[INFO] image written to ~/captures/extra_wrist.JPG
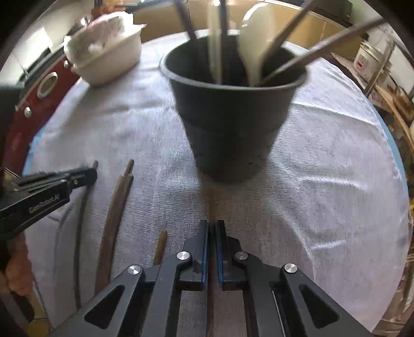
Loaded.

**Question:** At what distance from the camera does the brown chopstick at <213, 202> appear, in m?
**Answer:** 0.138 m

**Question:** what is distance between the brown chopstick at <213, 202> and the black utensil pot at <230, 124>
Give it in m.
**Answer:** 0.082 m

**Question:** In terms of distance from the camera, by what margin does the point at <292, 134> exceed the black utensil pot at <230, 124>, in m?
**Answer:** 0.088 m

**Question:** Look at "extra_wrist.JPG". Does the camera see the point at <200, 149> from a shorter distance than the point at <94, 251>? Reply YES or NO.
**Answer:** YES

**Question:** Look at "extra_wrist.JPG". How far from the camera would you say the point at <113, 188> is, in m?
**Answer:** 0.150 m

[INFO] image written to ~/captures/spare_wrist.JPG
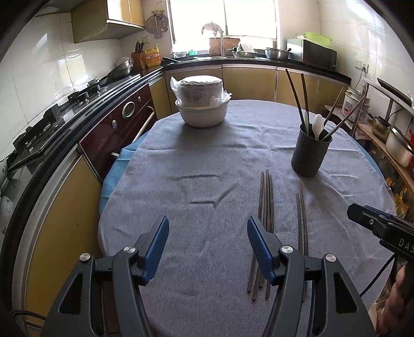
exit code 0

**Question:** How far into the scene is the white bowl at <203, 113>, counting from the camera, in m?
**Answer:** 0.444 m

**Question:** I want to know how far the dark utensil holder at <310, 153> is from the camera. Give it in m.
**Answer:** 0.275 m

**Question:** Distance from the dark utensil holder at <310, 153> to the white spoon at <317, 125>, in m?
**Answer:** 0.072 m

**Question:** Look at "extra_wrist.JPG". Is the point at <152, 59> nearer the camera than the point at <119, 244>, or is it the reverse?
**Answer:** The point at <119, 244>

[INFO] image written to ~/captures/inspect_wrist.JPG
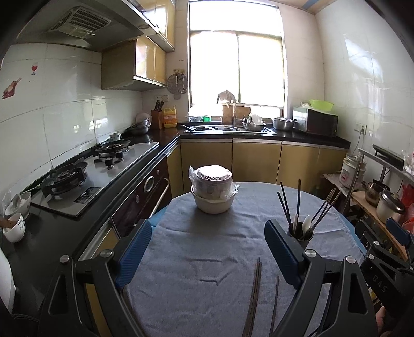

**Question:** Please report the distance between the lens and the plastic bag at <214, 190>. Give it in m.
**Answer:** 0.558 m

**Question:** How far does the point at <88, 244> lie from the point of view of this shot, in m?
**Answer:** 0.282 m

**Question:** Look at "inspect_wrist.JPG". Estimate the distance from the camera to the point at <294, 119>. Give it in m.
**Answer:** 1.515 m

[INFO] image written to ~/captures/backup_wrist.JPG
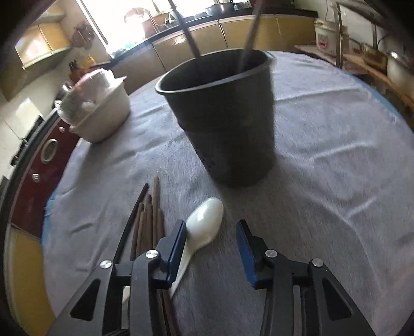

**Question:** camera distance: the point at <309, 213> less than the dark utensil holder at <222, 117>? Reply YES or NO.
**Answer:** NO

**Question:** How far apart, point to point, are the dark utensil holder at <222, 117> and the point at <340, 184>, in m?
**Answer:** 0.128 m

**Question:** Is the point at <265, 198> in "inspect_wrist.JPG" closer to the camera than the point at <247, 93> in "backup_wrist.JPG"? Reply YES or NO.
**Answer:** NO

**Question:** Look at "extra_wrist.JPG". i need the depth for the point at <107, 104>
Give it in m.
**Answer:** 0.208 m

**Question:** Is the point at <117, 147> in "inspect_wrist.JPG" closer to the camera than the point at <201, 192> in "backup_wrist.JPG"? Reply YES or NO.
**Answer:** NO

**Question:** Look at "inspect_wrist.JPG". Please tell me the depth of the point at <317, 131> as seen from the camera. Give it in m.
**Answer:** 1.277 m

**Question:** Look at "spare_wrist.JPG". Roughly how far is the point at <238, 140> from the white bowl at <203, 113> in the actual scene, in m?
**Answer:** 0.129 m

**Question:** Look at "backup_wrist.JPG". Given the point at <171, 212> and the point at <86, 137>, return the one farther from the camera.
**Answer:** The point at <86, 137>

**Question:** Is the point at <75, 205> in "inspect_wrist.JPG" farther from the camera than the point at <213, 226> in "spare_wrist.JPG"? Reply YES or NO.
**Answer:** YES

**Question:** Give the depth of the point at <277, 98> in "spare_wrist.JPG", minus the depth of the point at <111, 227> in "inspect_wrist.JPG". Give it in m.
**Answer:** 0.688 m

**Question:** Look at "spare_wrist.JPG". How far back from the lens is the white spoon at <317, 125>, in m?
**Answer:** 0.276 m

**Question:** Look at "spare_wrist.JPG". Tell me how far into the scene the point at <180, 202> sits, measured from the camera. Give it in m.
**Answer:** 0.304 m

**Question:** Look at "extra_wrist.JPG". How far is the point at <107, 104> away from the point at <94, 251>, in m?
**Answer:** 0.230 m

